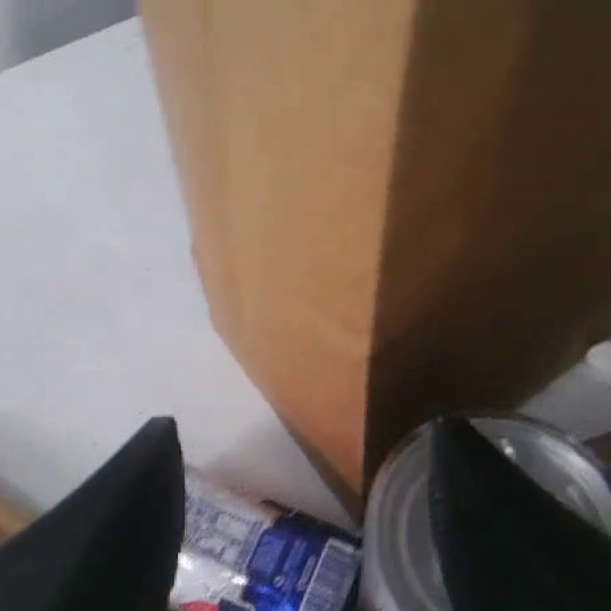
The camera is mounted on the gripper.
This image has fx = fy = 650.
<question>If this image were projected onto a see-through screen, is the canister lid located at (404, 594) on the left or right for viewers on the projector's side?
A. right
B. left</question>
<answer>A. right</answer>
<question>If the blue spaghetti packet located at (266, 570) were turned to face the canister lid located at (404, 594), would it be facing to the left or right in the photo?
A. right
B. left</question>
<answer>A. right</answer>
